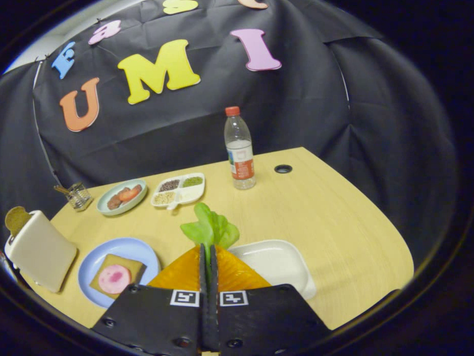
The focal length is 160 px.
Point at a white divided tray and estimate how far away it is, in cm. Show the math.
Location: (186, 194)
Edges: (151, 199), (205, 184)
Apparent span = √((205 − 151)² + (199 − 184)²) = 56 px
True span ≈ 17.1 cm
Depth = focal length × true span ÷ apparent span = 160 × 17.1 ÷ 56 = 48.9 cm
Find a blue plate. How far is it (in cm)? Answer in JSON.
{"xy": [127, 248], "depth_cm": 27.6}
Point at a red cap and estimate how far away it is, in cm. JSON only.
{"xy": [232, 110], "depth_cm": 34.2}
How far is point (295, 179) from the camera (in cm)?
42.4
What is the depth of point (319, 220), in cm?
26.4
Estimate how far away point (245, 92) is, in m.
0.62
